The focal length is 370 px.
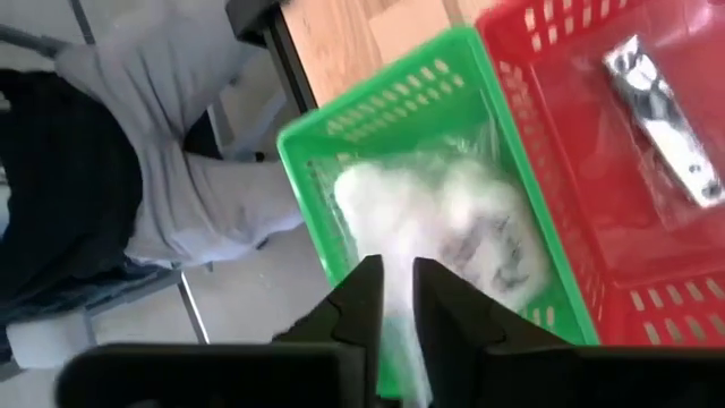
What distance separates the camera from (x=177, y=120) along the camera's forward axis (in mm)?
722

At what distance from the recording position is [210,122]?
31.40 inches

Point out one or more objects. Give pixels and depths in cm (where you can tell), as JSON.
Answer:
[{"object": "red basket", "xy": [636, 204], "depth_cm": 17.3}, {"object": "green basket", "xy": [374, 135], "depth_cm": 21.6}, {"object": "white packet", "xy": [453, 221]}, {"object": "silvery tube", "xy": [663, 113], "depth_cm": 15.5}]

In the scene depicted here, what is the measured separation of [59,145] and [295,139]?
23.04 inches

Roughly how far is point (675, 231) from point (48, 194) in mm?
733

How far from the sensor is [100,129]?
628 millimetres

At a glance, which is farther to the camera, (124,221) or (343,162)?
(124,221)

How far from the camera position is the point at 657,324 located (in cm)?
15.4

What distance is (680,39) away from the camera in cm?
15.6

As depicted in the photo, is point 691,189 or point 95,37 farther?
point 95,37

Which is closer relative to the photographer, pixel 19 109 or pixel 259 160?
pixel 19 109

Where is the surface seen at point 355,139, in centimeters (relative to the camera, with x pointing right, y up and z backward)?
(-0.5, 3.8, -21.5)

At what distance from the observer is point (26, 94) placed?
0.579 meters

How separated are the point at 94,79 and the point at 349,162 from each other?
67.4 centimetres

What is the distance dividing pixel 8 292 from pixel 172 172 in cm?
29.2

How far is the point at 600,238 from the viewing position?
0.599 ft

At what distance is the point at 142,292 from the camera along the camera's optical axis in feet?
2.947

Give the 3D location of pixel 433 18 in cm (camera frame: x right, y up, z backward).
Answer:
(3.8, 10.4, -20.2)
